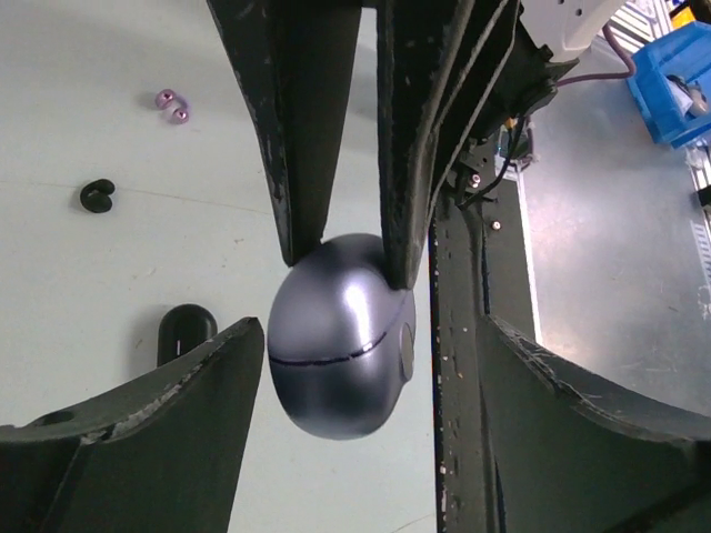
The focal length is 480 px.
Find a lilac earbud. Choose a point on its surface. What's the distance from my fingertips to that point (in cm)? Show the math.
Where the fingertips would meet: pixel (367, 328), depth ≈ 14.9 cm
Lilac earbud: pixel (167, 97), depth ≈ 40.3 cm
Ahead = object depth - fingertip depth = 40.3 - 14.9 = 25.4 cm
Right of the fingertips ≈ -17.2 cm
Down from the fingertips ≈ -16.3 cm
Total distance = √(ahead² + right² + down²) = √(25.4² + (-17.2)² + (-16.3)²) = 34.7 cm
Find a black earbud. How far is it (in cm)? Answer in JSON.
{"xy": [99, 189], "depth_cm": 35.1}
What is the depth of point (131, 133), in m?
0.385
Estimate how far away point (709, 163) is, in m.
0.808
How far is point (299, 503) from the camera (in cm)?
34.6
